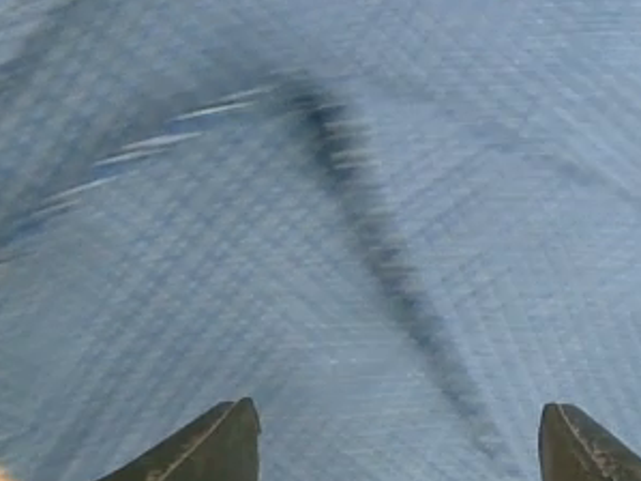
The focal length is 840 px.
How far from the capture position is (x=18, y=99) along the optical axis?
23.6 cm

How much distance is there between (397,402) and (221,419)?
0.15m

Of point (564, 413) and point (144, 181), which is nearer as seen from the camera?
point (564, 413)

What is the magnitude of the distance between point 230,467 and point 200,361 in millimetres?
125

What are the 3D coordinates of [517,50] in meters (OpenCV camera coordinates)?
(0.069, -0.066, 0.296)

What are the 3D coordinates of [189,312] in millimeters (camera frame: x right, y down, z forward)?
(-37, 21, 250)

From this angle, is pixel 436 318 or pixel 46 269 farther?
pixel 436 318

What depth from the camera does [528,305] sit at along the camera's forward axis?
0.962 ft

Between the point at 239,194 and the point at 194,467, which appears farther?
the point at 239,194

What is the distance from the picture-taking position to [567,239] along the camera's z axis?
30.1 centimetres

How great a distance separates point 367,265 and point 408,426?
5.5 centimetres

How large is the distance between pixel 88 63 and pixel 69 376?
0.09 m

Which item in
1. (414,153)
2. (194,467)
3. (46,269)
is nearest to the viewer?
(194,467)

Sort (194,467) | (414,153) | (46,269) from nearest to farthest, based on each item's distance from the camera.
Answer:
(194,467) < (46,269) < (414,153)

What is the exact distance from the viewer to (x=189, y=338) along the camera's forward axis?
250mm

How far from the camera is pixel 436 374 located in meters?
0.28

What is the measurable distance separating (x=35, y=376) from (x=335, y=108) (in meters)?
0.12

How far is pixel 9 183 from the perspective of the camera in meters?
0.23

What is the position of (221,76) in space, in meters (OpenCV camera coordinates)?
(-0.027, -0.047, 0.253)

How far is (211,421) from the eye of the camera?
0.13 meters

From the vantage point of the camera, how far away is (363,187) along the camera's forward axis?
0.27 metres

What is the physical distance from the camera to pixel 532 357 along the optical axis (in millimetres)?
293

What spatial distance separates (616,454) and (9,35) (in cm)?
18.2
